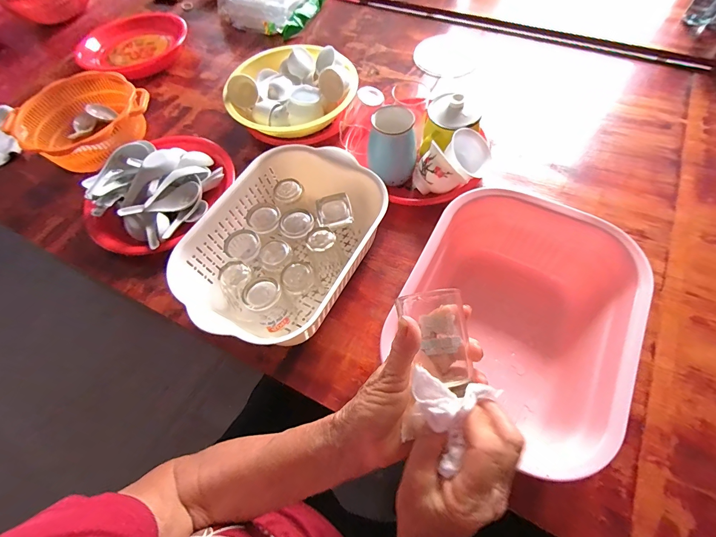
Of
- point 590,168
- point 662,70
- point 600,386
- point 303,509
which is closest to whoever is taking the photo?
point 600,386

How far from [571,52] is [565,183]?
0.41 m

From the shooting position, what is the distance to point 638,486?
1.249 feet

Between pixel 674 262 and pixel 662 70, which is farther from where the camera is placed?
pixel 662 70

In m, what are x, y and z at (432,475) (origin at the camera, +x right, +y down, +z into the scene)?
(0.053, 0.146, 0.241)

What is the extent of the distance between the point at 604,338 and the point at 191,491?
441mm

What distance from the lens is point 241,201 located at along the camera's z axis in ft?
1.69

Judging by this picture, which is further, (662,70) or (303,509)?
(662,70)

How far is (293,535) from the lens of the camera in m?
0.38

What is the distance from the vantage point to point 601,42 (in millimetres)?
788

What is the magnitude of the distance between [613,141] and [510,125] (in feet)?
0.58

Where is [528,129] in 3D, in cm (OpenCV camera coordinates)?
(32.6, -26.5, 65.0)

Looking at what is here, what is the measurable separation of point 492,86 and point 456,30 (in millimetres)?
206

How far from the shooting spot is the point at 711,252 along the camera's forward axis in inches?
19.63

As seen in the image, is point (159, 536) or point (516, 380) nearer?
point (159, 536)

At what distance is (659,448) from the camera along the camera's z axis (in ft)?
1.30

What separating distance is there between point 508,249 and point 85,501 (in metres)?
0.52

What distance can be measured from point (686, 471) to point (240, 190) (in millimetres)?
655

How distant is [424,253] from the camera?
40.7cm

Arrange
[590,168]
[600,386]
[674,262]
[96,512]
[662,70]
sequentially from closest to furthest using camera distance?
[96,512], [600,386], [674,262], [590,168], [662,70]

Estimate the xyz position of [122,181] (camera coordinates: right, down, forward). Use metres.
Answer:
(-0.395, -0.147, 0.572)

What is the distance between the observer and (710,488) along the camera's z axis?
37.2 centimetres

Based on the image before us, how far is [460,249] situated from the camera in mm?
487
